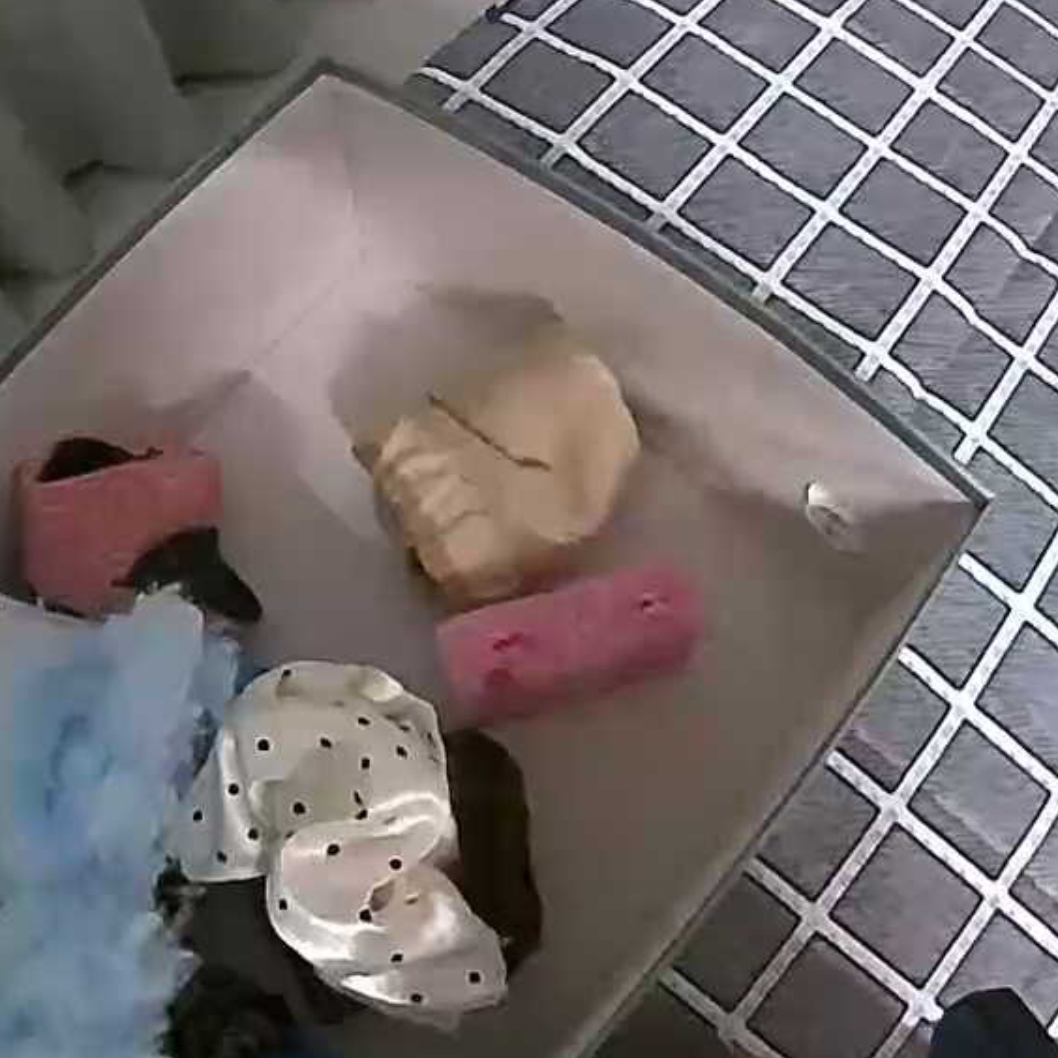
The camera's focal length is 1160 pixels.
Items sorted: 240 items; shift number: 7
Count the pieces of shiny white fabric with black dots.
Just one
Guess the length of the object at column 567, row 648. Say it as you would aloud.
seven centimetres
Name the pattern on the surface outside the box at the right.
White grid lines on dark grey
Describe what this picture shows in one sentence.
An open box with a pale interior holds several items, including a shiny white fabric piece with black dots, a tan object, two pinkish objects and something fluffy and light blue, with a dark grid-patterned surface beside it.
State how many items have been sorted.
240 items have been sorted.
